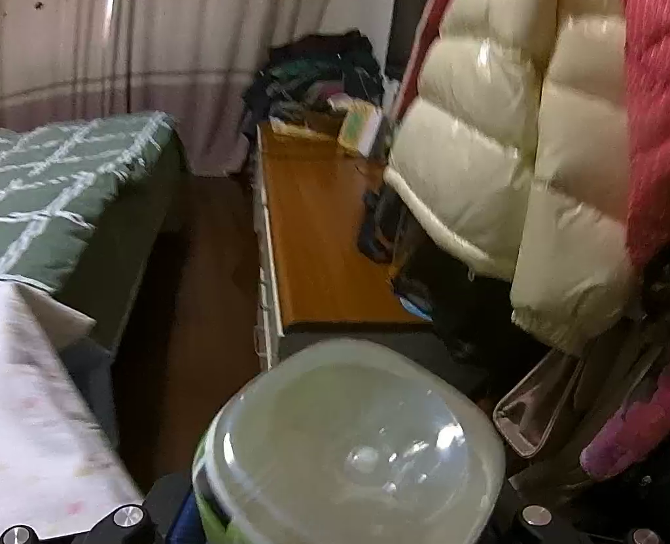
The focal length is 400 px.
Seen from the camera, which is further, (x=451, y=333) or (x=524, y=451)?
(x=451, y=333)

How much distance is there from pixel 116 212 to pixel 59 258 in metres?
0.377

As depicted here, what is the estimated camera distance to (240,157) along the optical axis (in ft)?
9.231

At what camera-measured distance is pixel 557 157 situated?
278mm

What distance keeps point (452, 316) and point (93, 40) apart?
3009 mm

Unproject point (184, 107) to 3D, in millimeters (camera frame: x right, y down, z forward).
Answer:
(-1038, -1201, 2551)

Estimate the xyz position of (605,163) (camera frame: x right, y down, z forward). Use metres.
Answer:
(0.206, -0.093, 0.253)

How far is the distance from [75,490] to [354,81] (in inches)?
83.40

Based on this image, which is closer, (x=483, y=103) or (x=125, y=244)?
(x=483, y=103)

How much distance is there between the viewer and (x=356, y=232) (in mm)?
949

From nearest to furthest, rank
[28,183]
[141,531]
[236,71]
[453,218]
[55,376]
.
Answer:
[141,531] < [55,376] < [453,218] < [28,183] < [236,71]

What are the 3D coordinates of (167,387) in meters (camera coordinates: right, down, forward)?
(-0.559, 0.370, 1.219)

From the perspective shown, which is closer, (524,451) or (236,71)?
(524,451)

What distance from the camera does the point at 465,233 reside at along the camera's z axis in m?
0.392

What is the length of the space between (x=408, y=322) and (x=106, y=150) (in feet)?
4.190

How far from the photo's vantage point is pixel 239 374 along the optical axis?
1330 millimetres

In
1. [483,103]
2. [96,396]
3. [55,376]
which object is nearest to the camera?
[55,376]

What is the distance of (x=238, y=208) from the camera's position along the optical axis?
8.061 feet

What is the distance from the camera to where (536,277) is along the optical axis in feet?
1.005

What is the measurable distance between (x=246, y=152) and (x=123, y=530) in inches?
116.27

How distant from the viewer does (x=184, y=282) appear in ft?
5.725

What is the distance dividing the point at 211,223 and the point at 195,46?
4.390 ft

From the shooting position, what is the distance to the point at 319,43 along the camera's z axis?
219.4cm
